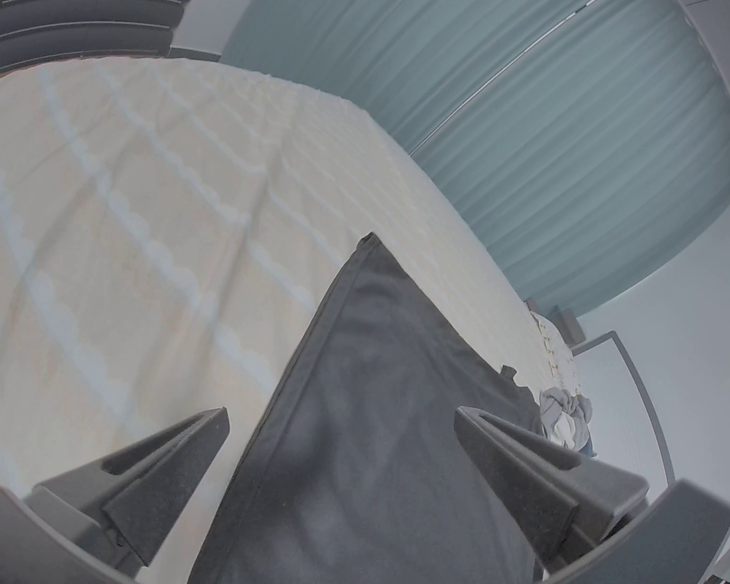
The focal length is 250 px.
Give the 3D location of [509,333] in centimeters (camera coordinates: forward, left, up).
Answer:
(69.6, -44.3, -12.6)

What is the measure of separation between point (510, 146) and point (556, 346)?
3.744 feet

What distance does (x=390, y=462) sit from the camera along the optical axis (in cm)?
17.9

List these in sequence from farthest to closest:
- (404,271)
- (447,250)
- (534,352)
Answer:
1. (534,352)
2. (447,250)
3. (404,271)

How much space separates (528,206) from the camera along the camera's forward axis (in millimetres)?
1349

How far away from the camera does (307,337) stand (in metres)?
0.190

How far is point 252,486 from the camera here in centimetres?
10.9

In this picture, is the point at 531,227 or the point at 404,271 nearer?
the point at 404,271

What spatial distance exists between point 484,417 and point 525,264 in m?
1.823

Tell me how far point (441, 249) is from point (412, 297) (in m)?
0.302

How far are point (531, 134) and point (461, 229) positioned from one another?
34.17 inches

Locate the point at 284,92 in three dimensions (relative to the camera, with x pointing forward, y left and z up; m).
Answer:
(0.458, 0.176, 0.468)

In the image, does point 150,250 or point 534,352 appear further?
point 534,352

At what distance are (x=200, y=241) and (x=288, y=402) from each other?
136 millimetres

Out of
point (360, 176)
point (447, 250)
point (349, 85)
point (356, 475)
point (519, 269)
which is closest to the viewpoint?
point (356, 475)

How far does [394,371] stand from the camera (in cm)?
23.5

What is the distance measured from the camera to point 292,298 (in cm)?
19.9

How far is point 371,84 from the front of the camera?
48.54 inches

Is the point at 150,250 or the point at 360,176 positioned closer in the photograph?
the point at 150,250

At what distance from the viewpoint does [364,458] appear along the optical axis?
164mm

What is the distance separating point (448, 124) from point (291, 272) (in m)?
1.524

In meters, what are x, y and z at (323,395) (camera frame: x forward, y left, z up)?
(0.171, 0.029, -0.076)

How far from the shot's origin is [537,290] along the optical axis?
1615 millimetres
